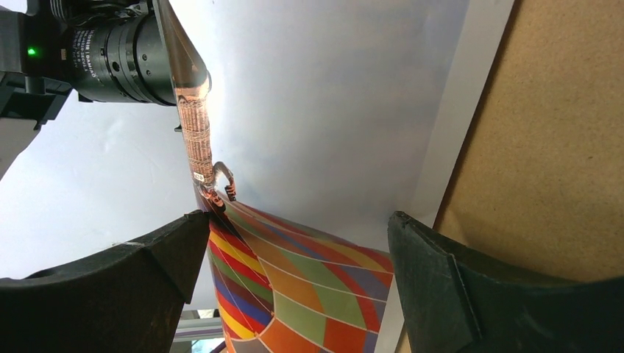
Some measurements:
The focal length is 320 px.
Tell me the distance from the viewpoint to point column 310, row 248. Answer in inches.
6.2 in

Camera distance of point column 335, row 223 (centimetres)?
15.4 cm

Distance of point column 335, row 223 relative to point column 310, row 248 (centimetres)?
1.8 cm

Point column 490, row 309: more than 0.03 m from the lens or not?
yep

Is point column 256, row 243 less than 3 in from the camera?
nope

